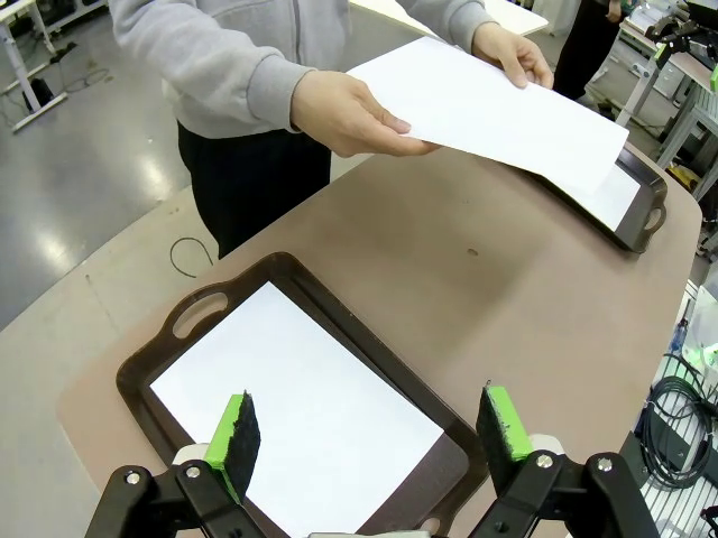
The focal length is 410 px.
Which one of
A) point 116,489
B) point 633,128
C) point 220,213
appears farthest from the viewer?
point 633,128

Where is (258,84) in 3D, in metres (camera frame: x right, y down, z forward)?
(-0.100, -0.190, 0.366)

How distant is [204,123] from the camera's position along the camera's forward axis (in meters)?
0.609

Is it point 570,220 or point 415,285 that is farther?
point 570,220

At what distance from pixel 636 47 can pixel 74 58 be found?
5405 mm

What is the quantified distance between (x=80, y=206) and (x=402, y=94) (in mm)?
1900

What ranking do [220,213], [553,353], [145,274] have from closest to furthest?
[553,353]
[220,213]
[145,274]

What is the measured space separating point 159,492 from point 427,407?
408 mm

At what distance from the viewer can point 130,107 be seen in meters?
2.050

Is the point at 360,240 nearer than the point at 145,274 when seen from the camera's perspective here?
Yes

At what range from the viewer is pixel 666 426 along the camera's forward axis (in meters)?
0.586

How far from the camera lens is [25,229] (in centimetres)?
157.2

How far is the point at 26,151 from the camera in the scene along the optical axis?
1.835m

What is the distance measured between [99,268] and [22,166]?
1130 millimetres

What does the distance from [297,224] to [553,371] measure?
0.423 m

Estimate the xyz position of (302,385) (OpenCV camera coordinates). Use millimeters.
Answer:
(-67, 131, 469)

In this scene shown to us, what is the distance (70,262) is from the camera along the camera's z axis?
4.943ft

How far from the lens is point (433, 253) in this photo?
0.583 m

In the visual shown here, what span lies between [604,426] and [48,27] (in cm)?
425.7

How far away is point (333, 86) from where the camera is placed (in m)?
0.345

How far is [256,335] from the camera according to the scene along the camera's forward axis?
49.6cm

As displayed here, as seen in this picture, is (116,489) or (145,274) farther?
(145,274)

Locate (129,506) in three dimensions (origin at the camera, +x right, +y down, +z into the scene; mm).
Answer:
(-54, 55, 74)
